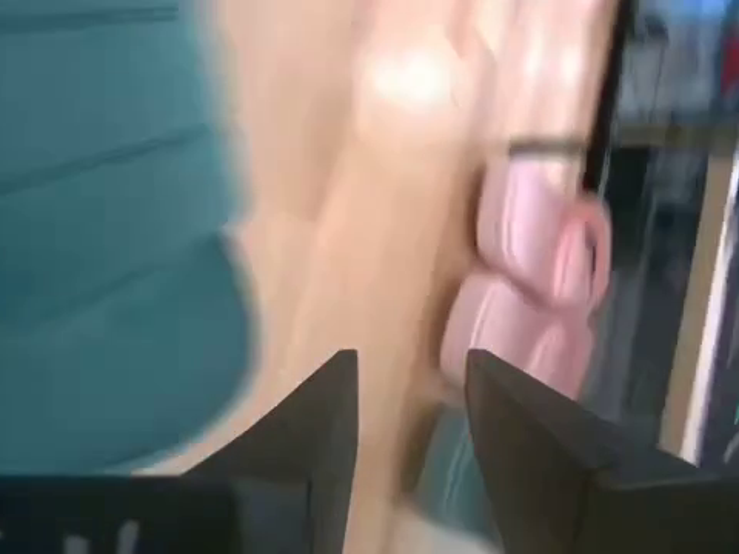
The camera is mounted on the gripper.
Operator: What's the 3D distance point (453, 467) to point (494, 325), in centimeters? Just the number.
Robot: 9.6
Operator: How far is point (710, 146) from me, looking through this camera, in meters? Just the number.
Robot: 0.306
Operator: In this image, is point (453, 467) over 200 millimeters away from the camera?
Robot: Yes
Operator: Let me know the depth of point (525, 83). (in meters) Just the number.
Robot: 0.396
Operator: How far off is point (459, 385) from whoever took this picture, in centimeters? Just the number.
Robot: 33.5
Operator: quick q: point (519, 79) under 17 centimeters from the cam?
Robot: No
